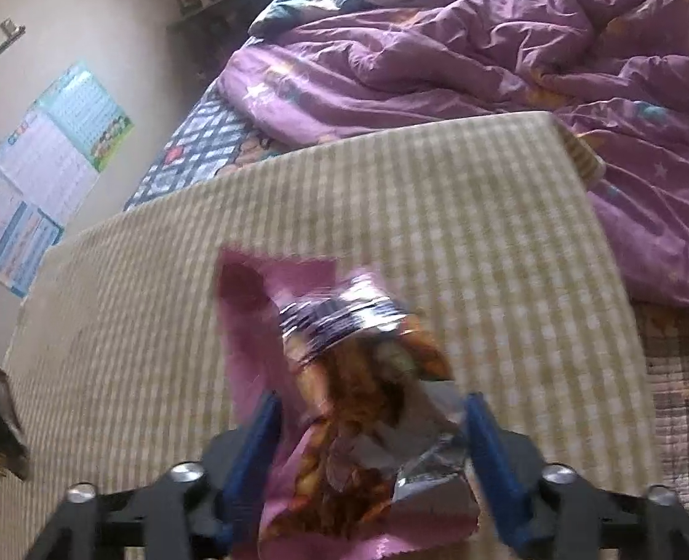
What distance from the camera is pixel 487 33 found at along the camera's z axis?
740mm

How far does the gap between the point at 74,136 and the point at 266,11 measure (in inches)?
44.65

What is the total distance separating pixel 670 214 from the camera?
46.3 centimetres

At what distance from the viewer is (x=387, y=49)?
76.1 cm

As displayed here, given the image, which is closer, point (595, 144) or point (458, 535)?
point (458, 535)

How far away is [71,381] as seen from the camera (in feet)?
0.74

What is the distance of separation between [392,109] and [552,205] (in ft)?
2.15

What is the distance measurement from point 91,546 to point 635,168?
78.1 centimetres

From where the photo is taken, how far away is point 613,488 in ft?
0.32

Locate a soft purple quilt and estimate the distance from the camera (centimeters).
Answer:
(494, 53), 72.2 centimeters

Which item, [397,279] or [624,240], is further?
[624,240]

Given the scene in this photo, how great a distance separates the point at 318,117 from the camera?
2.858 feet

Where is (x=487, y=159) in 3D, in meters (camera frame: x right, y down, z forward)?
(0.082, -0.072, 0.203)

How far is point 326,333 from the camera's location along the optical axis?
0.11 m

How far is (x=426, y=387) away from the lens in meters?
0.10

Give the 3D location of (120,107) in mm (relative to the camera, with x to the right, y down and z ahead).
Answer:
(-1310, -1021, 1763)

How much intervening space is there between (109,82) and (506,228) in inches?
92.73

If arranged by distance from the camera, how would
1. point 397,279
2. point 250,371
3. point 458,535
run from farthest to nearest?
point 397,279 > point 250,371 > point 458,535

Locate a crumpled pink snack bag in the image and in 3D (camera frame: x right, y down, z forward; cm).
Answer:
[346, 428], at (0.0, 4.0, 9.8)
